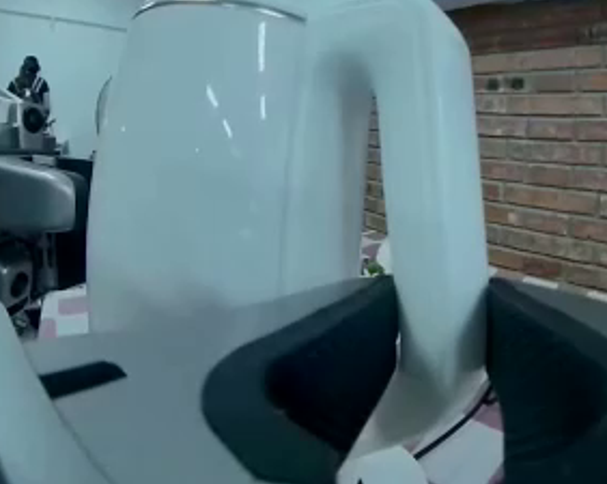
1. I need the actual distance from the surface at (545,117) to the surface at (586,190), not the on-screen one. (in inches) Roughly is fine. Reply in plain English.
I'd say 8 inches.
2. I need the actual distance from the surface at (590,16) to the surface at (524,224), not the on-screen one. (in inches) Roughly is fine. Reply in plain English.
I'd say 22 inches.
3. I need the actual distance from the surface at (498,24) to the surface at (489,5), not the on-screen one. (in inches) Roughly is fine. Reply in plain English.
I'd say 3 inches.
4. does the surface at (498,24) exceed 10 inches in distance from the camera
yep
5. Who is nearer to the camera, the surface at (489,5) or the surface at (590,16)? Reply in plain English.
The closer one is the surface at (590,16).
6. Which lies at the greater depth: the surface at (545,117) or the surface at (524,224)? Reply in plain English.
The surface at (524,224) is farther.
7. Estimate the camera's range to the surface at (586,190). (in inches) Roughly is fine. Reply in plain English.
About 21 inches.
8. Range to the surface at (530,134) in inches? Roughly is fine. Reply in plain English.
Approximately 24 inches.
